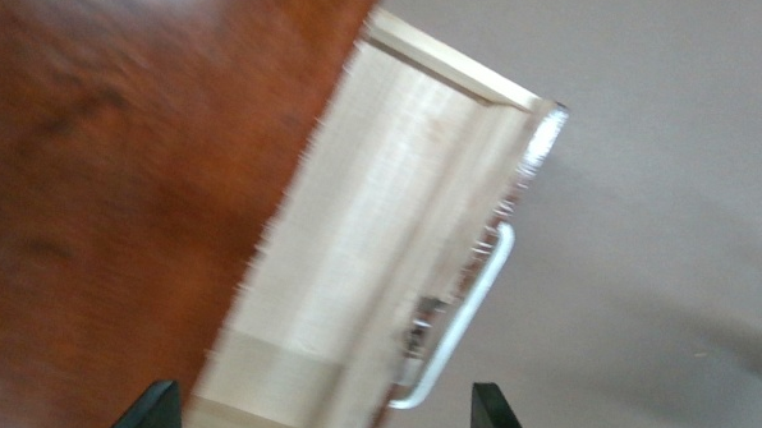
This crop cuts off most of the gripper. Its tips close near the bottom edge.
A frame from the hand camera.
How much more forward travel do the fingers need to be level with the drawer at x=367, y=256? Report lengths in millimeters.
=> around 221 millimeters
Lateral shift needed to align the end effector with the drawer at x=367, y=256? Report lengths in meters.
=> 0.018 meters to the right
